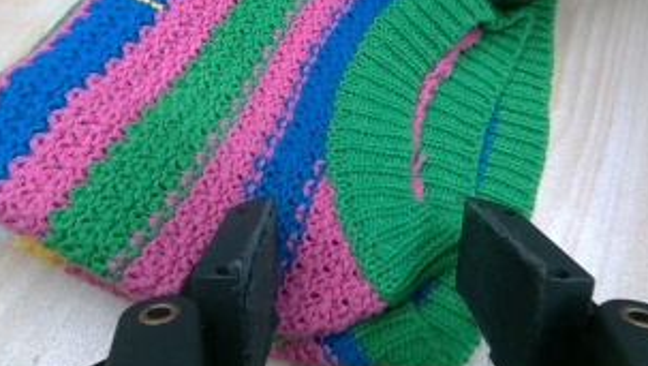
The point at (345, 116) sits 11.5 cm from the camera.
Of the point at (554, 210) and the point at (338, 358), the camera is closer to the point at (338, 358).
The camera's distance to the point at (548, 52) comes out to 15.1 cm.
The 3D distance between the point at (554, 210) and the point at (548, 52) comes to 5.5 cm.
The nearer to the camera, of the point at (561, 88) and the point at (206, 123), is the point at (206, 123).
